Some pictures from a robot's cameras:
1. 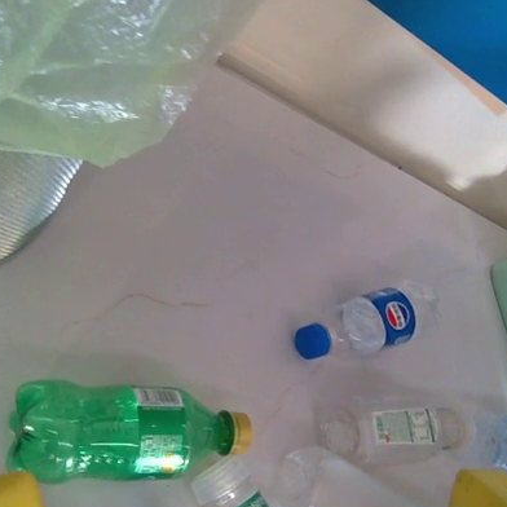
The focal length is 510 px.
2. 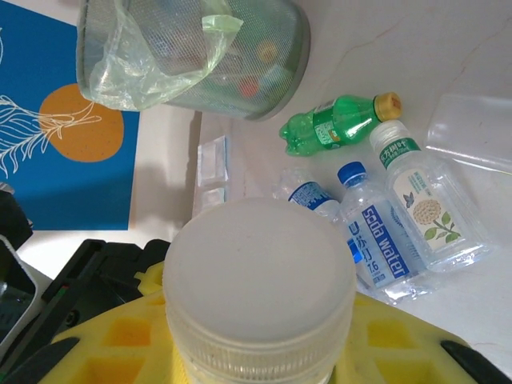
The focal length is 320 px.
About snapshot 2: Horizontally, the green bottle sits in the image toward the right.
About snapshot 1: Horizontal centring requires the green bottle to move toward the right.
